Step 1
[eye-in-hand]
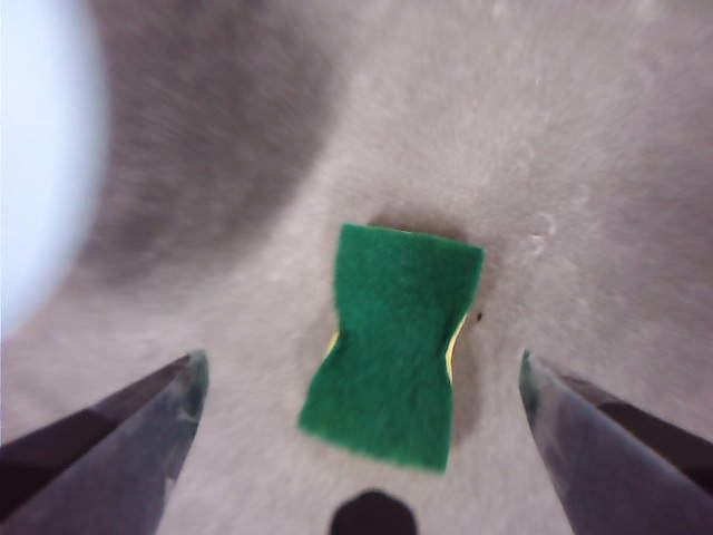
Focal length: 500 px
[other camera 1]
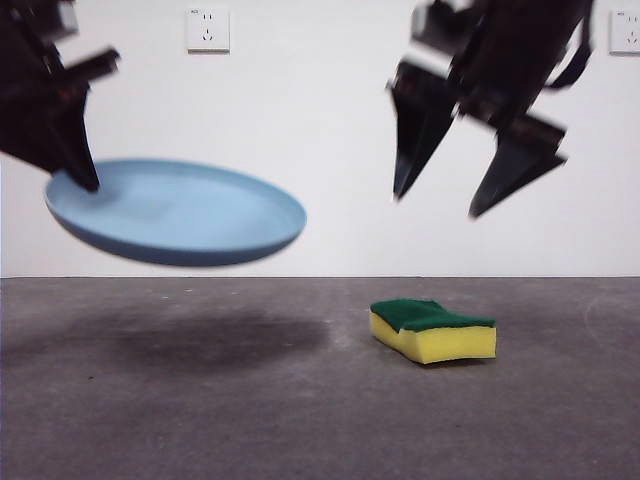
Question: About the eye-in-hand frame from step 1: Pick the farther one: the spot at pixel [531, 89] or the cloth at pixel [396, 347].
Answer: spot at pixel [531, 89]

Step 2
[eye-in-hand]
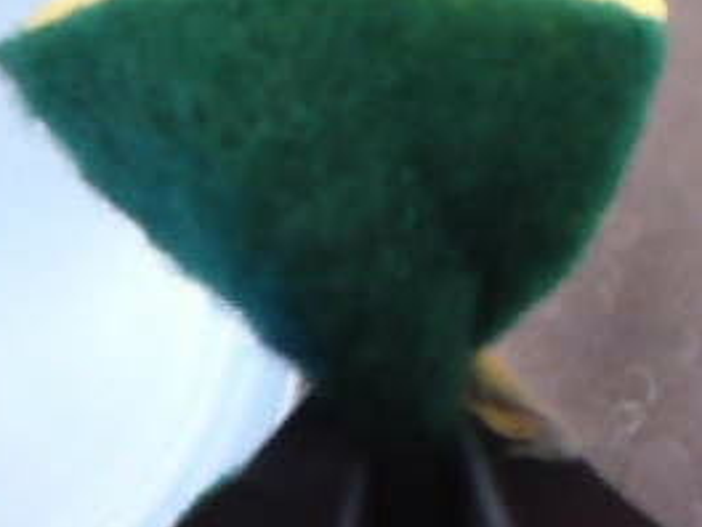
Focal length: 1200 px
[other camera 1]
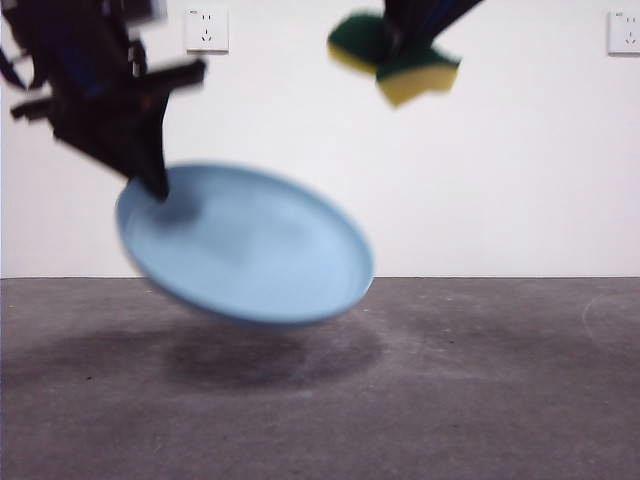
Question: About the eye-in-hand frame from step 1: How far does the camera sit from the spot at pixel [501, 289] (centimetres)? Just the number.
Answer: 25.2

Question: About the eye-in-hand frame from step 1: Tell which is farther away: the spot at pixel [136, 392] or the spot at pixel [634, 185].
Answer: spot at pixel [634, 185]

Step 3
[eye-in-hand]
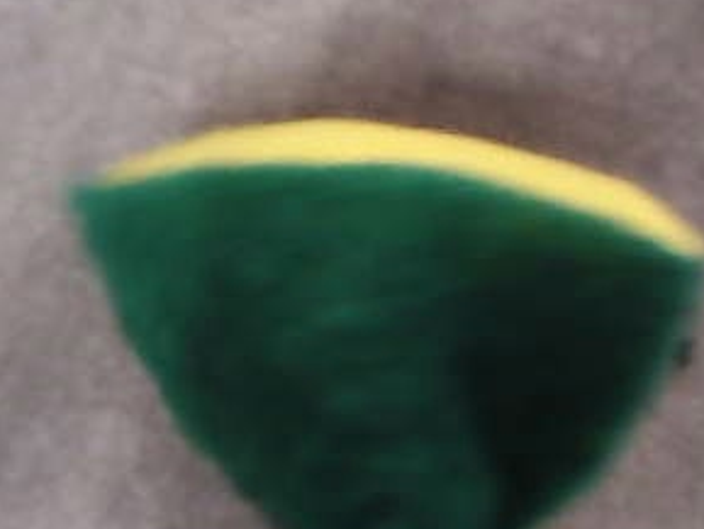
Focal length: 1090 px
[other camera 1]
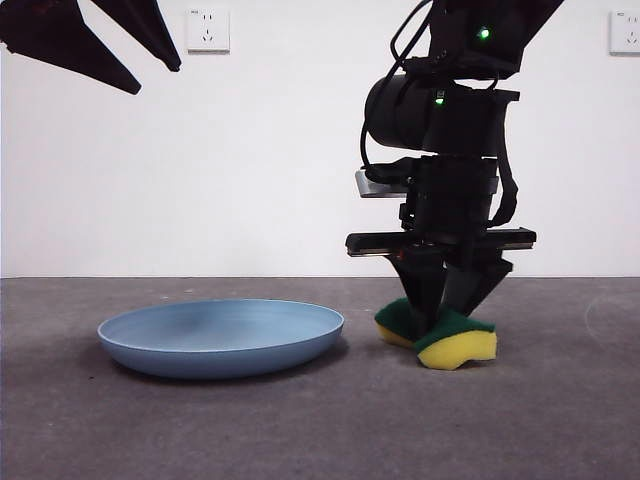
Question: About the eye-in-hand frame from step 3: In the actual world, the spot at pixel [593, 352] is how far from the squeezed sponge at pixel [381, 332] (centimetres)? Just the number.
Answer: 2.6

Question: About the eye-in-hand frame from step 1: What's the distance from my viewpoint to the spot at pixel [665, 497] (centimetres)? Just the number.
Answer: 6.5

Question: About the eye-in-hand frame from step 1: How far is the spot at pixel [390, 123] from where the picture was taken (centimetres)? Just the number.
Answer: 27.6

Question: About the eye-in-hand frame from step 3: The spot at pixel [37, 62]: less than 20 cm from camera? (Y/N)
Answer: Y

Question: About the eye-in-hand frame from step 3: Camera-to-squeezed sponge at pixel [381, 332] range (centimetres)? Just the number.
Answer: 12.4

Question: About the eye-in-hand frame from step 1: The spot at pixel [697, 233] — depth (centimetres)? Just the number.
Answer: 24.3

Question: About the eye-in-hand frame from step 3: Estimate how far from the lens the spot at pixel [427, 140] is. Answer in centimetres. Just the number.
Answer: 13.5

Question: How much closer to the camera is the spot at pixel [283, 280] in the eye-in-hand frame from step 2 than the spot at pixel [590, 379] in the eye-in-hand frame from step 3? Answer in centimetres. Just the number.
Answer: 3.0

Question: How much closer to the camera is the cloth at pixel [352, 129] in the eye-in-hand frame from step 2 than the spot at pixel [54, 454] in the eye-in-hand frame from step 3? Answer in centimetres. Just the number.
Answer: 4.7

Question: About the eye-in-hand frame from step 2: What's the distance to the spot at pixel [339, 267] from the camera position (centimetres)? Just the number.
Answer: 9.9

